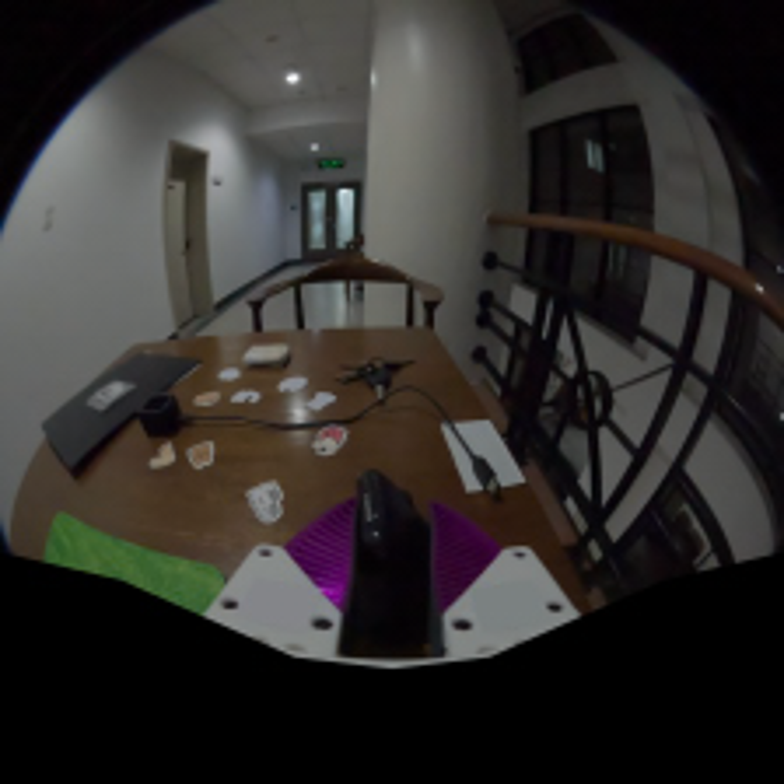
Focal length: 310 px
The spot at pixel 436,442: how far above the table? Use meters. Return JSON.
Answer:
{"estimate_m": 0.000}
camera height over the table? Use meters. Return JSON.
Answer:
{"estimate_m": 0.201}
